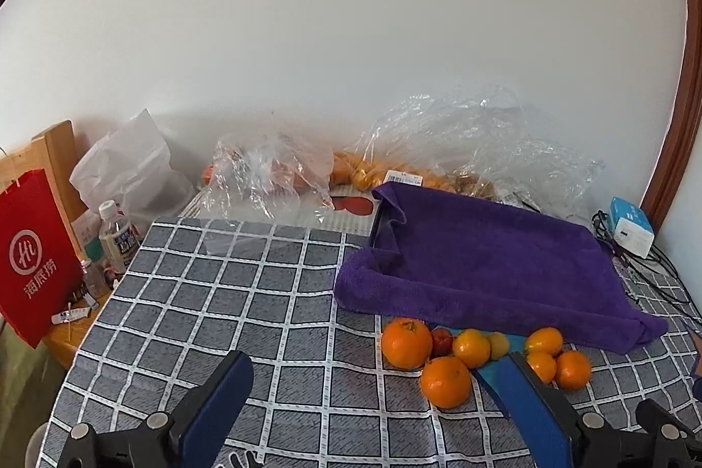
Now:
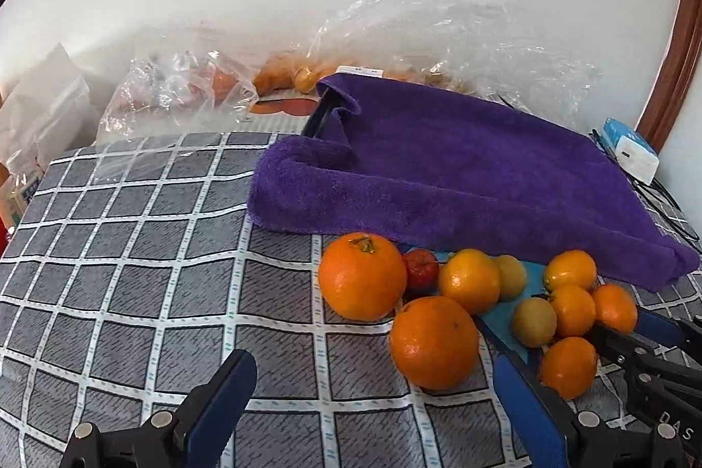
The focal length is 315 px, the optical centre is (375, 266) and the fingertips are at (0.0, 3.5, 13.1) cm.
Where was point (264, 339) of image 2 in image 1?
[348, 376]
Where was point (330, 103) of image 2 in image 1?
[383, 211]
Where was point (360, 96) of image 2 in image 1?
[406, 206]
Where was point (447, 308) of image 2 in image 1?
[454, 363]
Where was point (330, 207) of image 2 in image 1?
[387, 298]
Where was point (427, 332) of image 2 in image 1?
[441, 375]
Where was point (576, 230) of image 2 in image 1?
[549, 315]
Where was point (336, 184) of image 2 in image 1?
[393, 286]
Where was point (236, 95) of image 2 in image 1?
[308, 189]
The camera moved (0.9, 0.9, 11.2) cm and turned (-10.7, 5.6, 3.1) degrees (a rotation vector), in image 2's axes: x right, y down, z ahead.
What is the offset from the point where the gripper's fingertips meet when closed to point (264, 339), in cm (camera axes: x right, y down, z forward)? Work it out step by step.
Same point in image 1: (348, 376)
Lens distortion: too large to triangulate
Estimated depth ~ 13.5 cm
Right of the camera ~ -5.1 cm
Down from the camera ~ 3.3 cm
Offset = (right, down, depth) - fingertips = (-5.1, 3.3, 13.5) - (0.0, 3.5, 13.1) = (-5.1, -0.2, 0.4) cm
Would the fingertips close on that exact spot? no
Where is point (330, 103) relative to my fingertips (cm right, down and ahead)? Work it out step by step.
Same point in image 1: (383, 211)
Lens distortion: too large to triangulate
Estimated depth ~ 25.0 cm
Right of the camera ~ -4.0 cm
Down from the camera ~ -14.4 cm
Offset = (right, down, depth) - fingertips = (-4.0, -14.4, 25.0) - (0.0, 3.5, 13.1) = (-4.0, -17.9, 11.9) cm
Would the fingertips close on that exact spot? no
